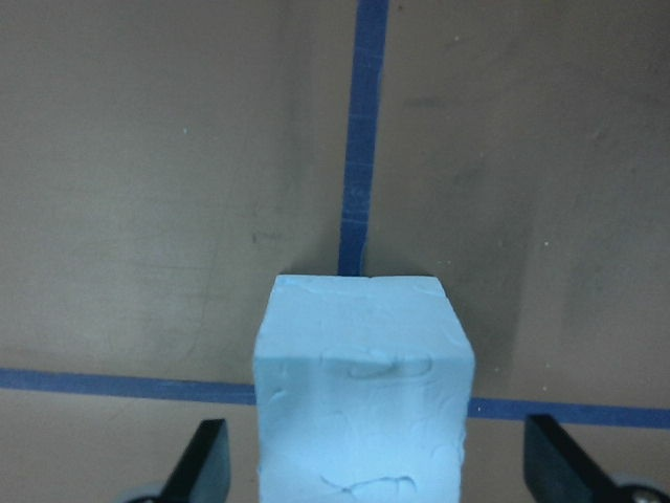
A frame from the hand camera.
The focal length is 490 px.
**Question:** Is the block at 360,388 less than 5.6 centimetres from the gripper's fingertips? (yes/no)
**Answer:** yes

